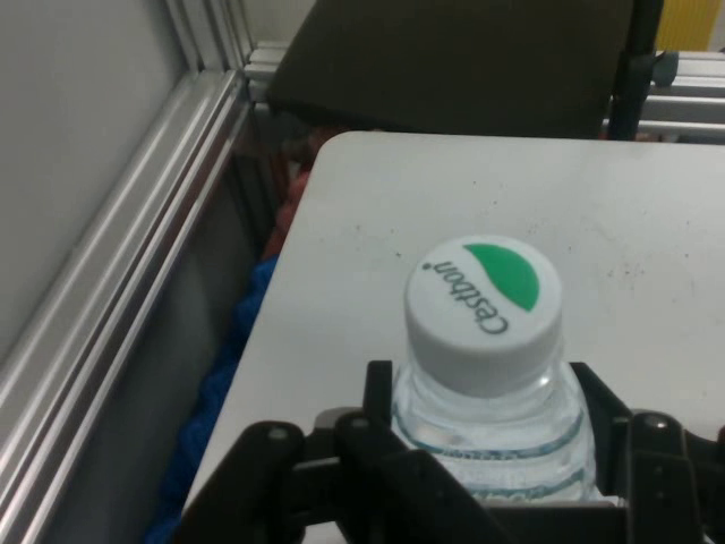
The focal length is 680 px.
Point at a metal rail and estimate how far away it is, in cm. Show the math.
Position in the image: (125, 249)
Edges: (58, 277), (144, 320)
Size in pixels = sqrt((144 - 58)**2 + (320 - 277)**2) = 96 px
Physical size ~ 7.9 cm
Distance = focal length * physical size / size in pixels = 680 * 7.9 / 96 = 56.0 cm
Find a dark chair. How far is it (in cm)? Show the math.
Position in the image: (453, 61)
Edges: (276, 70), (675, 70)
Size in pixels = 675 - 276 = 399 px
Physical size ~ 36.6 cm
Distance = focal length * physical size / size in pixels = 680 * 36.6 / 399 = 62.4 cm
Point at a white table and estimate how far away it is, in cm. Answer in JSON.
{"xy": [634, 214], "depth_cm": 49.7}
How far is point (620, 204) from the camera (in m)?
0.506
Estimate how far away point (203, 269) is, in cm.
85.4
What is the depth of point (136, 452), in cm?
73.4
